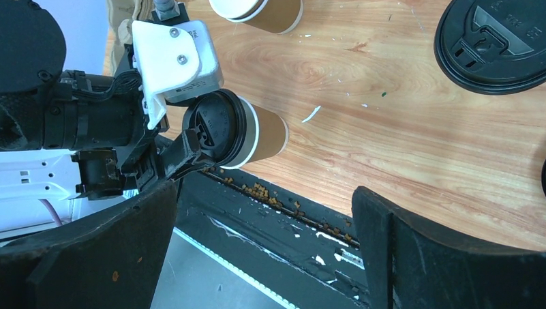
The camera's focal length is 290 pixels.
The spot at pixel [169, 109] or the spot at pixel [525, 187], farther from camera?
spot at pixel [169, 109]

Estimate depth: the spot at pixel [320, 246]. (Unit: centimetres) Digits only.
39.3

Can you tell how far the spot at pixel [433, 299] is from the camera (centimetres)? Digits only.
7.0

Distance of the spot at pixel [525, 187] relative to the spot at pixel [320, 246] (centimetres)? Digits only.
23.3

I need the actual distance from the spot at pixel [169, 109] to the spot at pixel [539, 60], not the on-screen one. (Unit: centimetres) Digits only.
51.9

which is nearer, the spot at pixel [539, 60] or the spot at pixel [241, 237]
spot at pixel [539, 60]

